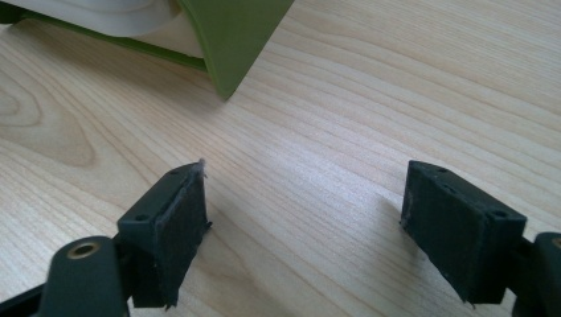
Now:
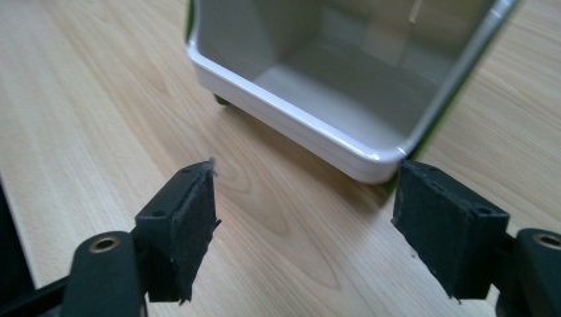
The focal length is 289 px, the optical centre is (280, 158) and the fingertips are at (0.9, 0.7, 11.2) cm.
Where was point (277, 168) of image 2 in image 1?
[82, 86]
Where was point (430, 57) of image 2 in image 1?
out of view
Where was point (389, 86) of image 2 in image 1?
out of view
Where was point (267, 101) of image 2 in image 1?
out of view
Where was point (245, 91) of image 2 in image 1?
out of view
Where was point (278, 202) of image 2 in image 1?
[82, 127]
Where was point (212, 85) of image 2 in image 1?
out of view
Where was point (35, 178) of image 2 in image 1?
out of view
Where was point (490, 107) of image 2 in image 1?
out of view
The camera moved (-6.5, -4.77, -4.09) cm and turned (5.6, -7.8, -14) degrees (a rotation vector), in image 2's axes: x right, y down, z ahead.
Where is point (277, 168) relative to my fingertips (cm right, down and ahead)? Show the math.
In image 1: (82, 86)
Lens distortion: small
Corrected for the turn = (82, 86) rotated by (-5.6, 7.8, 14) degrees = (156, 83)
Shift in x = 156 - 277 = -121 px
Pixels from centre = 156 - 280 = -124 px
Depth = (focal length * move right - pixels from centre * move ahead) / shift = (289 * (-6.5) - (-124) * (-4.09)) / (-121) = (-1878.5 - 507.16) / (-121) = -2385.66 / (-121) = 19.7 cm
Right of the camera = (x - centre x) * depth / focal length = (277 - 280) * 19.7 / 289 = -0.2 cm
Down from the camera = (y - centre y) * depth / focal length = (168 - 158) * 19.7 / 289 = 0.7 cm
From the fingertips = (right, down, depth) - fingertips = (-0.2, 0.7, 19.7) - (0.9, 0.7, 11.2) = (-1.1, 0.0, 8.5) cm
Between the fingers? no
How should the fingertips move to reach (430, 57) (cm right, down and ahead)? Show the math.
In image 1: out of view, so can't triangulate
Depth by eye ≈ 22.7 cm
Right of the camera ≈ 12.0 cm
Down from the camera ≈ -8.0 cm
From the fingertips = (right, down, depth) - fingertips = (12.0, -8.0, 22.7) - (0.9, 0.7, 11.2) = (11.1, -8.7, 11.5) cm
Between the fingers? no
